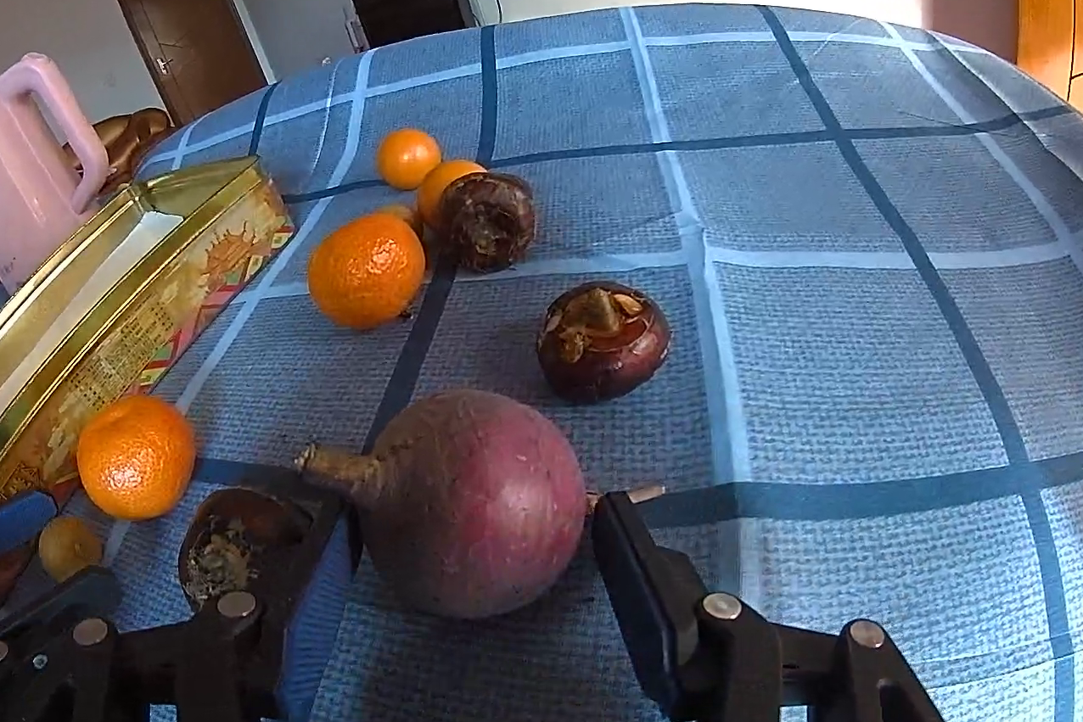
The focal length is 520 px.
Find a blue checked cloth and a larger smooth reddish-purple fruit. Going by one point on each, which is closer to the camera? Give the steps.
Blue checked cloth: at (885, 244), depth ≈ 16.2 cm
Larger smooth reddish-purple fruit: at (470, 494), depth ≈ 9.0 cm
Depths: 9.0 < 16.2
Closer: larger smooth reddish-purple fruit
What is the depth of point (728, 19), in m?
0.27
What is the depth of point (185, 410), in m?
0.20
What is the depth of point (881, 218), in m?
0.17
